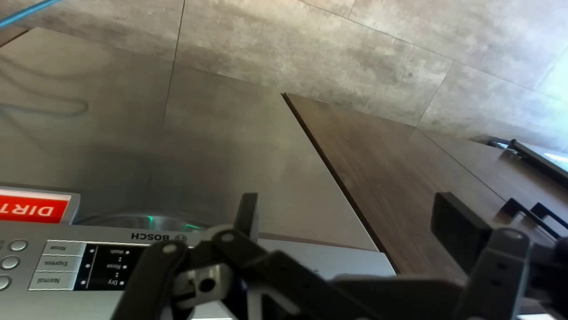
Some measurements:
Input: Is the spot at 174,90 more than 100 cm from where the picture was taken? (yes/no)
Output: no
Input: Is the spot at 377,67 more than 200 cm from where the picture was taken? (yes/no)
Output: no
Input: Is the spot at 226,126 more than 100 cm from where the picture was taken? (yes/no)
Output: no
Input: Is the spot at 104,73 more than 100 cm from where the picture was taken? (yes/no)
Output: no
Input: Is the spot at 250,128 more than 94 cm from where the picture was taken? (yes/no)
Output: no
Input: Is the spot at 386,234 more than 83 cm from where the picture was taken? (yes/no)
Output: no
